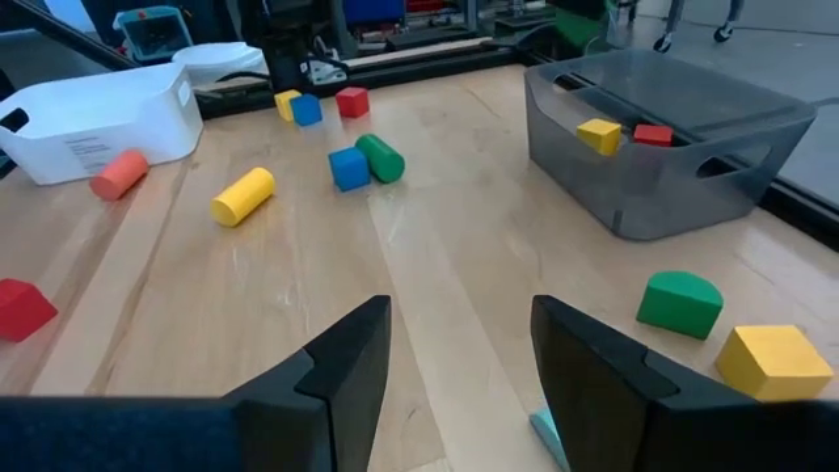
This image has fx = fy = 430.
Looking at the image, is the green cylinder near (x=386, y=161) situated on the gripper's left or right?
left

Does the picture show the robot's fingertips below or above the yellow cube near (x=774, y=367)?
above

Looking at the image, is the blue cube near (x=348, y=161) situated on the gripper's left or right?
left

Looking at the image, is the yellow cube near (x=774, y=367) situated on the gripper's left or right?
right

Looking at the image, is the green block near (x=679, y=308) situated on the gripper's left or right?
right

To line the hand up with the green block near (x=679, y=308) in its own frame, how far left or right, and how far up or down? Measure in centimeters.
right by 13.9 cm, down by 6.8 cm

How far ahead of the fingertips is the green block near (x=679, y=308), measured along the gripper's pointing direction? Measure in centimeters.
11.9 cm

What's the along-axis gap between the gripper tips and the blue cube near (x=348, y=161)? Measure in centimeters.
31.0 cm

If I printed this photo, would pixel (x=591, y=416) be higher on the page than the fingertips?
no

